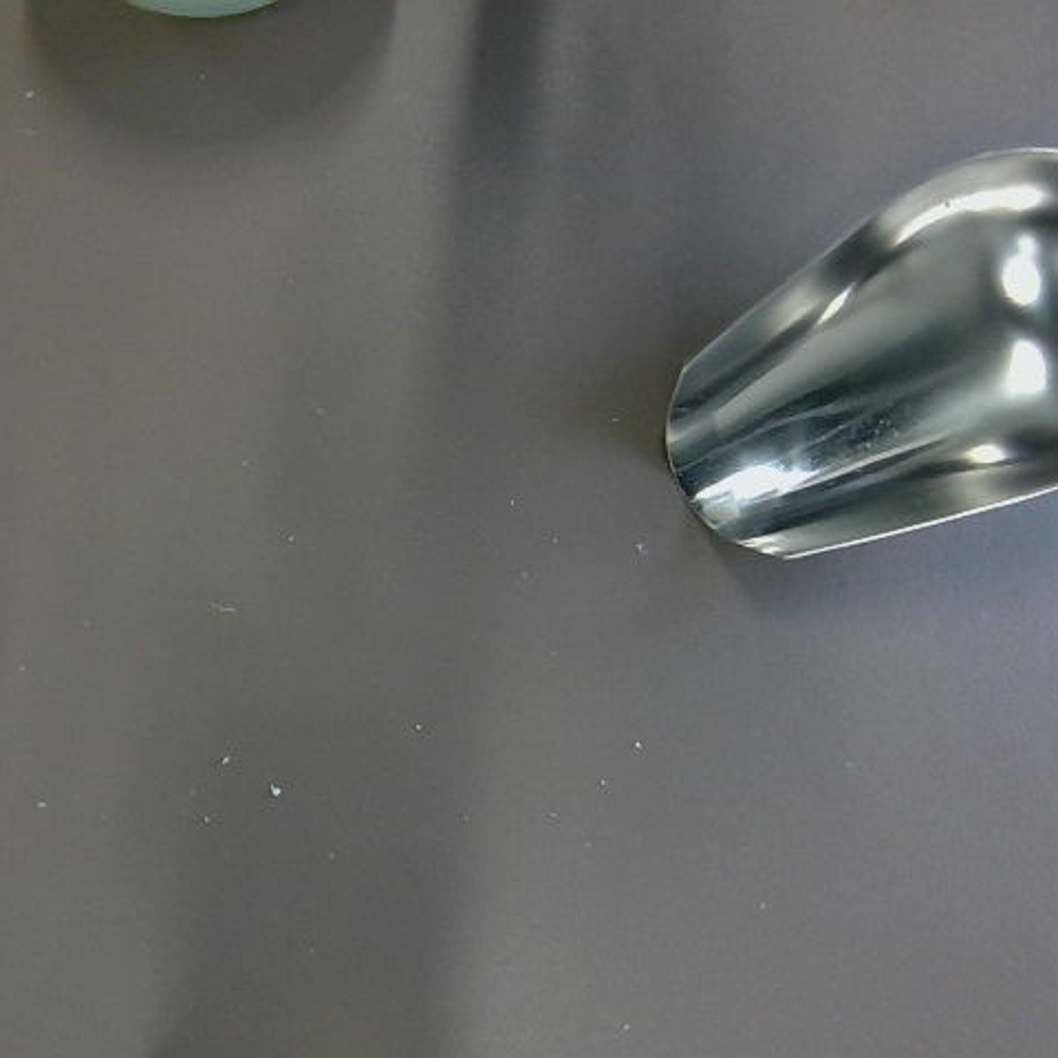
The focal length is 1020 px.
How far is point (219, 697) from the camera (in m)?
0.34
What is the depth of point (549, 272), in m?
0.34
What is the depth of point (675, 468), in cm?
33.0
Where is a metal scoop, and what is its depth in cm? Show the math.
Pixel: (891, 397)
Opposite edges: (857, 228), (934, 523)
Apparent span = sqrt((934 - 857)^2 + (523 - 228)^2) = 305 px
Physical span ≈ 9.5 cm
Distance from the camera = focal length * physical span / apparent span = 1020 * 9.5 / 305 = 31.8 cm
